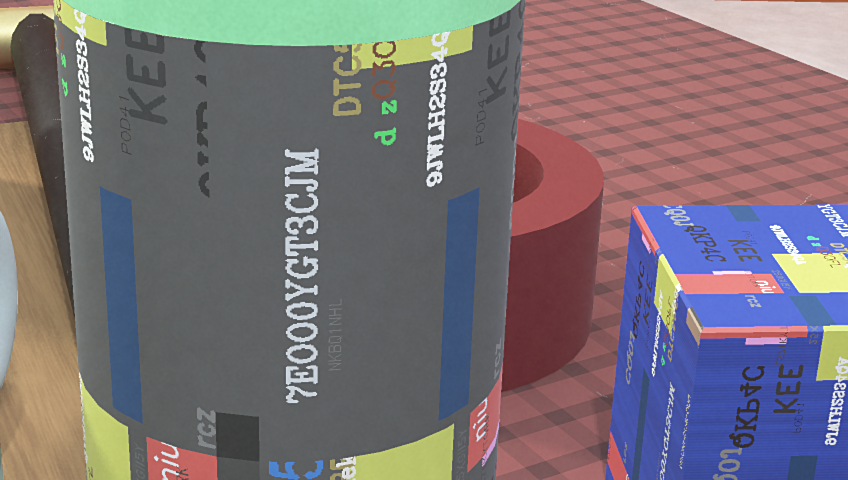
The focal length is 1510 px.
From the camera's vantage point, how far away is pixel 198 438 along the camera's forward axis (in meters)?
0.239

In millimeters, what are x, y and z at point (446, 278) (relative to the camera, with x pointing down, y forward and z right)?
(6, 237, 4)

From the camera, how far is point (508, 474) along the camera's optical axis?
0.386 metres

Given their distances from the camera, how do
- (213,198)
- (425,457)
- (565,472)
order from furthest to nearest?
(565,472), (425,457), (213,198)

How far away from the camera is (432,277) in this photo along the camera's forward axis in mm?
235

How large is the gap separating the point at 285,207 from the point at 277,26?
2.7cm

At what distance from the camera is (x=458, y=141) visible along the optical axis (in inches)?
9.00

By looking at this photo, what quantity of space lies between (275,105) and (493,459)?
89 mm

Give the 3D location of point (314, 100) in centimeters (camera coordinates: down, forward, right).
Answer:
(-2.0, 21.4, -1.6)

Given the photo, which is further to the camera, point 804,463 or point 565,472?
point 565,472

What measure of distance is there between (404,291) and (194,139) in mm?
40

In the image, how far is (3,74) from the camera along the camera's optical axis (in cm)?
66.5

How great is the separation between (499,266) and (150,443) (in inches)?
2.53

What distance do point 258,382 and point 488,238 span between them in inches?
1.73

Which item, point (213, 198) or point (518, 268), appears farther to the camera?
point (518, 268)

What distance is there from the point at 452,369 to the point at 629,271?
119 mm

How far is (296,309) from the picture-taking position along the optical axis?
0.228 meters

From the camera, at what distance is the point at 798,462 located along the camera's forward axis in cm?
31.1

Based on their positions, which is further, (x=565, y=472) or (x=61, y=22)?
(x=565, y=472)

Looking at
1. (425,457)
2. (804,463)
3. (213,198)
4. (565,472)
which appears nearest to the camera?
(213,198)

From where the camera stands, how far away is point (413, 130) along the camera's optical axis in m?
0.222

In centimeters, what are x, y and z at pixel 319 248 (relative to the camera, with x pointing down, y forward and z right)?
(0.1, 22.4, -1.6)

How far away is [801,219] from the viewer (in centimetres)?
34.8
